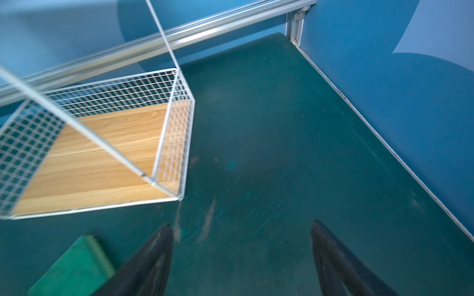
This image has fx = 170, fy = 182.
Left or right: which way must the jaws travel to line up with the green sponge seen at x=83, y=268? left
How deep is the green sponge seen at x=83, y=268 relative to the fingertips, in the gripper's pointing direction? about 6.0 centimeters
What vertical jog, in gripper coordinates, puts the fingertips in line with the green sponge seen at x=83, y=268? down: 15.2 centimeters
